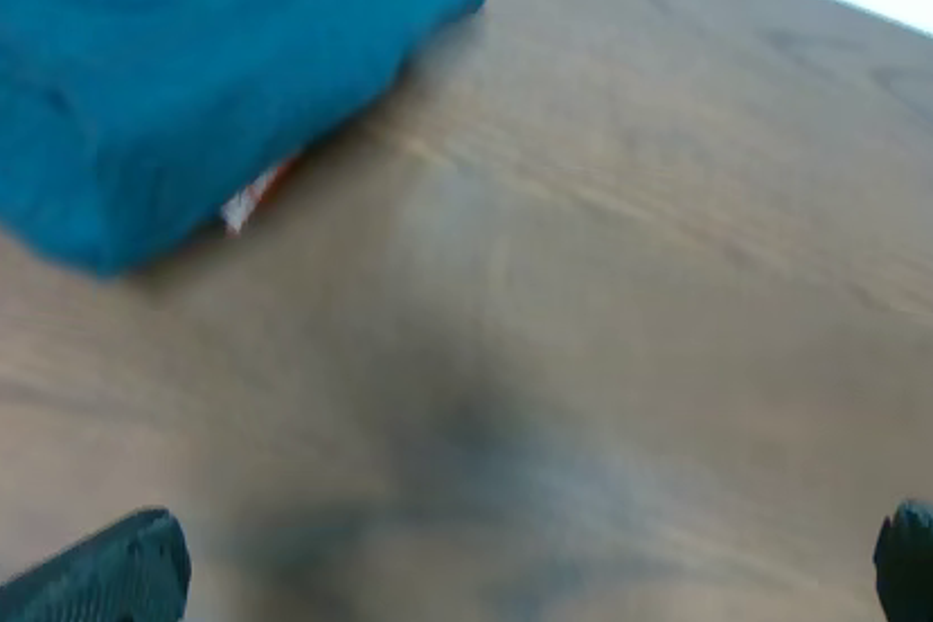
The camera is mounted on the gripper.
Range to the navy fabric at (102, 37)? Answer: 256mm.
Shift the hand to face the navy fabric at (102, 37): how much over and up or down? Answer: Move the gripper 153mm left and 38mm up.
